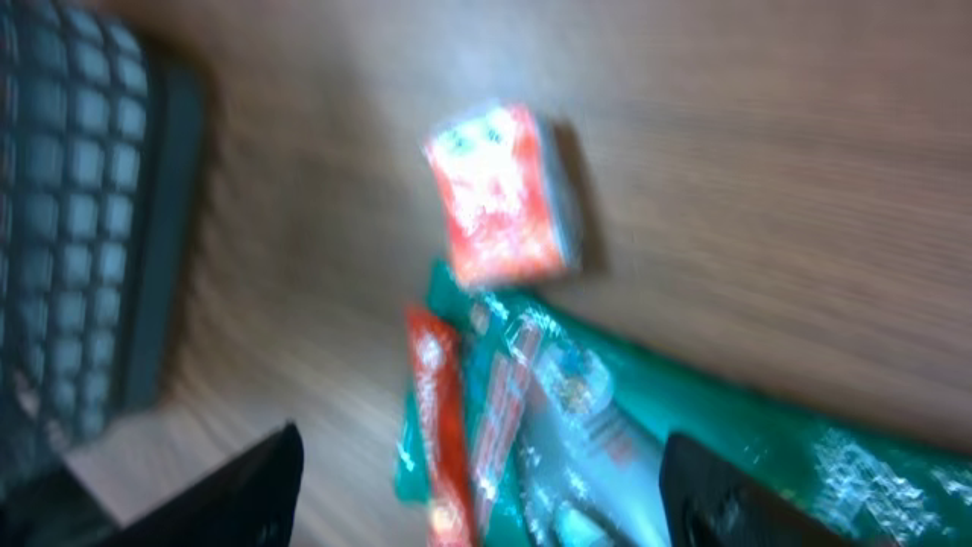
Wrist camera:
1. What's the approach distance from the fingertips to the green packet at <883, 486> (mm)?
about 47 millimeters
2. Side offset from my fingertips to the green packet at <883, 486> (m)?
right: 0.134 meters
